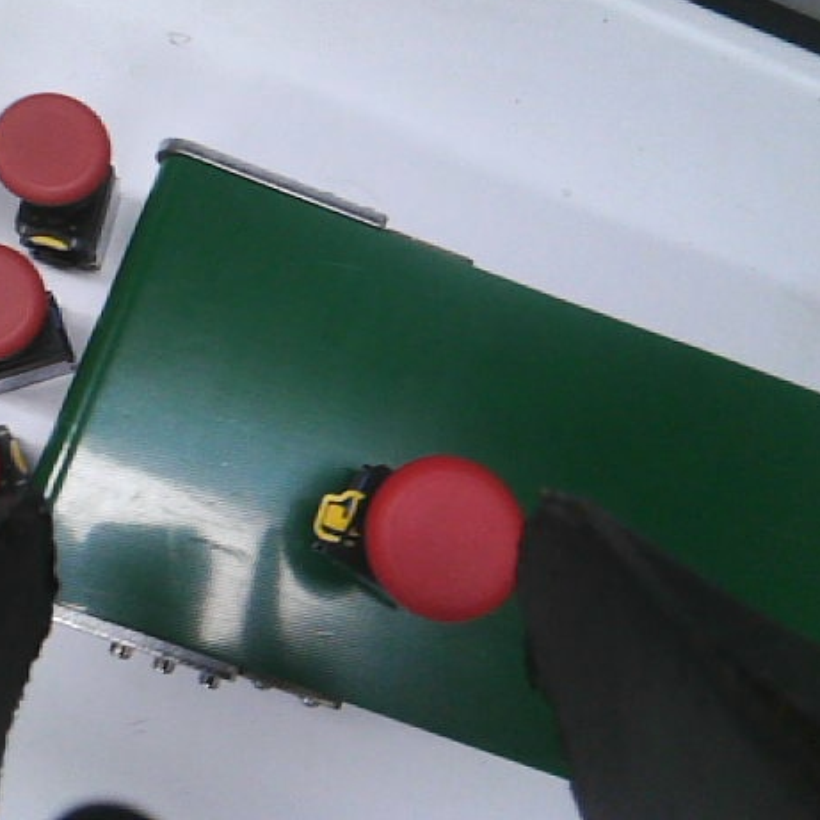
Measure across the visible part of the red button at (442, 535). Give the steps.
True size ~ 3.7 cm
Edge pixels: (430, 617), (454, 455)
Size in pixels = sqrt((454 - 430)**2 + (617 - 455)**2) = 164 px
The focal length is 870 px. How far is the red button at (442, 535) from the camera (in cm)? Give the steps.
Depth = focal length * true size / size in pixels = 870 * 3.7 / 164 = 19.6 cm
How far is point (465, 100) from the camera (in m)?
0.39
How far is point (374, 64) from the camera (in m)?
0.38
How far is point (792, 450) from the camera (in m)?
0.30
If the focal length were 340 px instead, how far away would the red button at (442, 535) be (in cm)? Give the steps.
Depth = focal length * true size / size in pixels = 340 * 3.7 / 164 = 7.7 cm
